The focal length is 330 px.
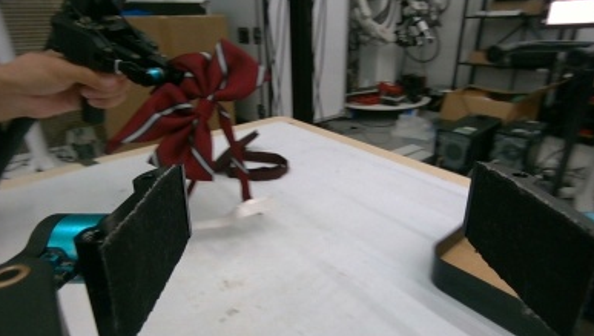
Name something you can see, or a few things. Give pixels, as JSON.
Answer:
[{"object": "bow tie", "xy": [195, 98]}]

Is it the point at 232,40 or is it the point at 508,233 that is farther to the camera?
the point at 232,40

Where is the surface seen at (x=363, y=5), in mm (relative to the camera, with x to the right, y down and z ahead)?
(528, -1307, 2667)

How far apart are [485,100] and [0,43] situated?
2.940 m

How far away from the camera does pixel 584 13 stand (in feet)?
4.210

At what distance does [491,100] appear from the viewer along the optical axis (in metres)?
2.354

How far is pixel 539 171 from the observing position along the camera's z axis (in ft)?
5.796

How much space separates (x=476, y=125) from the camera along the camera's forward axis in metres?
1.630

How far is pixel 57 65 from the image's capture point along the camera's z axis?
0.300 meters

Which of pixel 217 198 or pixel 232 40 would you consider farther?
pixel 232 40

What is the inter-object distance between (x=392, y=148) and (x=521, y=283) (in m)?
2.345

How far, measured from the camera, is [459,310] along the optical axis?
262 mm

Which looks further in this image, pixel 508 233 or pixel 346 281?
pixel 346 281

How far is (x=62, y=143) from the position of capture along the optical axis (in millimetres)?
2153

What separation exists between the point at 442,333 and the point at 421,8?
3235 mm

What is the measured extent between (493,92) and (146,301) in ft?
9.711

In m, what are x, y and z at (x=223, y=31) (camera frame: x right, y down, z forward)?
(-0.439, -0.812, 1.965)

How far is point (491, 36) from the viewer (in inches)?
116.15
